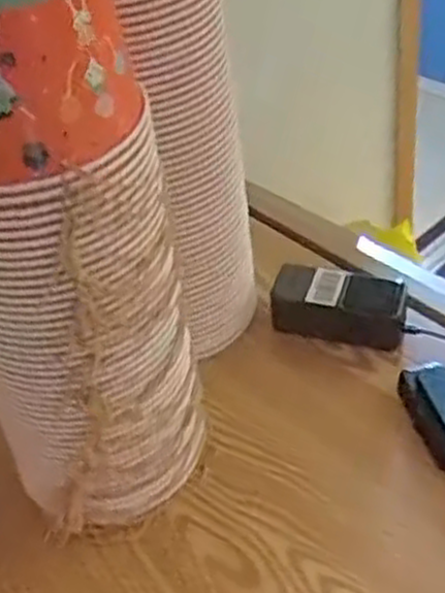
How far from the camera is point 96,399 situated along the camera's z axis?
1.987 ft

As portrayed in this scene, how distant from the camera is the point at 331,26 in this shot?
5.786 feet

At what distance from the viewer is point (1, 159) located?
1.575 feet

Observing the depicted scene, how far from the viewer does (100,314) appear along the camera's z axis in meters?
0.556

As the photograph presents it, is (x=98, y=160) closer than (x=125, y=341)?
Yes

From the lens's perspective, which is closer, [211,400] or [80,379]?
[80,379]

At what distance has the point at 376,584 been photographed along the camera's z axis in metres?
0.651

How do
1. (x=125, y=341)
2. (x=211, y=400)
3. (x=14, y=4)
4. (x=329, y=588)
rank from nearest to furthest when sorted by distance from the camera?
(x=14, y=4) → (x=125, y=341) → (x=329, y=588) → (x=211, y=400)

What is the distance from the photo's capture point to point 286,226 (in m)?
0.973

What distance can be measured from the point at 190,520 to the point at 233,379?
0.149 meters

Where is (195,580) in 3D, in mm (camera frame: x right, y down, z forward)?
(-20, 212, 666)

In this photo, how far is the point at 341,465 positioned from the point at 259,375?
12.1 cm

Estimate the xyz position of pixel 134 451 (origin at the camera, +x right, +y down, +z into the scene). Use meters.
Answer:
(-0.065, 0.114, 0.648)

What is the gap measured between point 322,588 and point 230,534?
8.4cm

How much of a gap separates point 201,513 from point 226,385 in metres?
0.134

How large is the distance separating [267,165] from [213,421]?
1457 millimetres

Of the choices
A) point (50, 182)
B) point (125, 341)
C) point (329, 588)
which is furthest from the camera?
point (329, 588)

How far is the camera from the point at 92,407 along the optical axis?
2.006ft

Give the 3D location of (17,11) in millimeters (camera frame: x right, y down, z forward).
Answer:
(-111, -153, 433)

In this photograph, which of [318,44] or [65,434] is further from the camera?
[318,44]

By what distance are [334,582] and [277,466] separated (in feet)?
0.369

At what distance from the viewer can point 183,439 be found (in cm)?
70.1

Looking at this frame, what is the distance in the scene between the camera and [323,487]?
72.1cm
